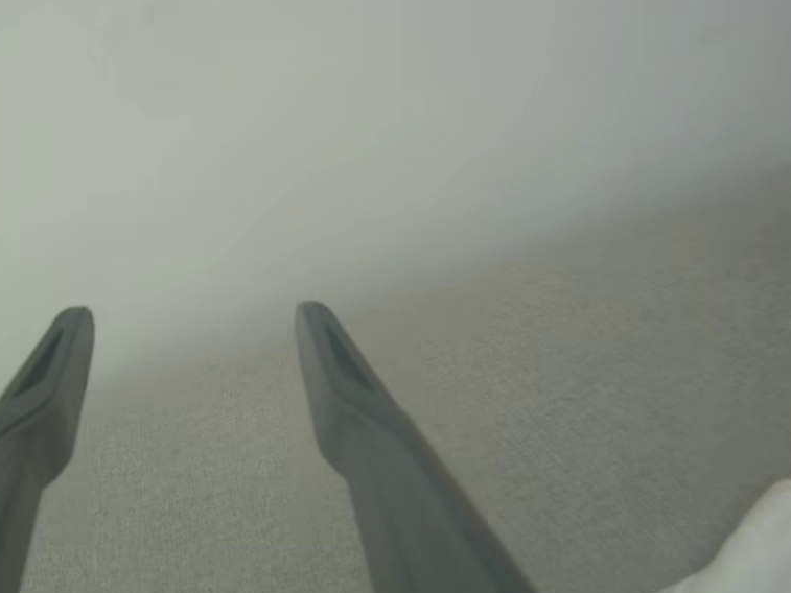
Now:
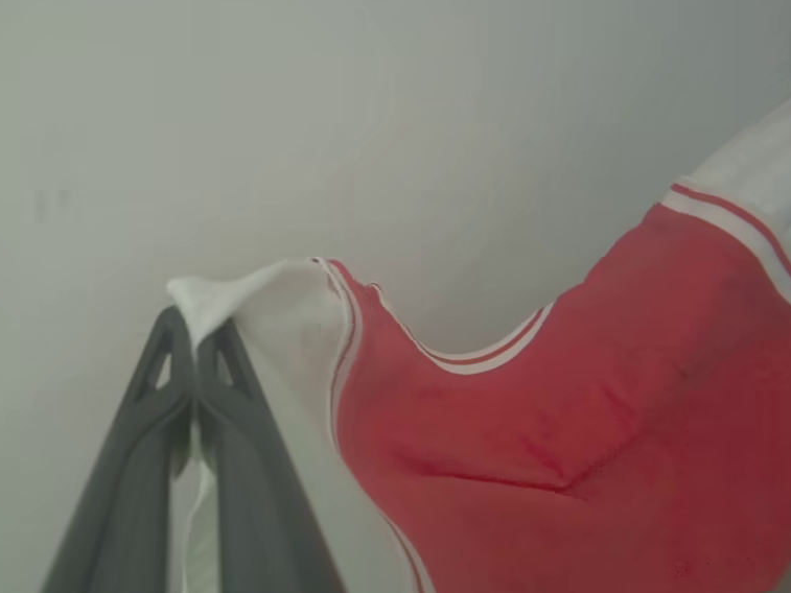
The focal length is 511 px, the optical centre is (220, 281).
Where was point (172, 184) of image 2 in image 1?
[201, 18]
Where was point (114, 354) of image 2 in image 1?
[161, 147]
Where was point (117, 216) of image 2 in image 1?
[163, 41]
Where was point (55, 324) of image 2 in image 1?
[122, 120]
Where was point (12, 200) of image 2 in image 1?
[95, 27]
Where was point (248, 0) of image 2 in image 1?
out of view
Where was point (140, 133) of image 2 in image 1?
out of view
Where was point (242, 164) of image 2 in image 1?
[250, 4]
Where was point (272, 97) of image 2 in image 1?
out of view
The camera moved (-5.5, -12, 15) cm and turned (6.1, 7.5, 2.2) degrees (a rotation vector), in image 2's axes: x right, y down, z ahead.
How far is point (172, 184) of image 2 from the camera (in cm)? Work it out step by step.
In image 1: (201, 18)
Lens distortion: small
Without the rotation = (201, 18) rotated by (-6.1, -7.5, -2.2) degrees = (127, 82)
Shift in y = 82 - 184 = -102 px
Pixels from centre = 82 - 281 = -199 px
Depth = (focal length * move down - pixels from centre * move ahead) / shift = (511 * (-12) - (-199) * 15) / (-102) = (-6132 - (-2985)) / (-102) = -3147 / (-102) = 30.9 cm
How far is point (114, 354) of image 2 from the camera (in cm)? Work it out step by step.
In image 1: (161, 147)
Lens distortion: small
Without the rotation = (161, 147) rotated by (-6.1, -7.5, -2.2) degrees = (90, 205)
Shift in y = 205 - 354 = -149 px
Pixels from centre = 205 - 281 = -76 px
Depth = (focal length * move down - pixels from centre * move ahead) / shift = (511 * (-12) - (-76) * 15) / (-149) = (-6132 - (-1140)) / (-149) = -4992 / (-149) = 33.5 cm
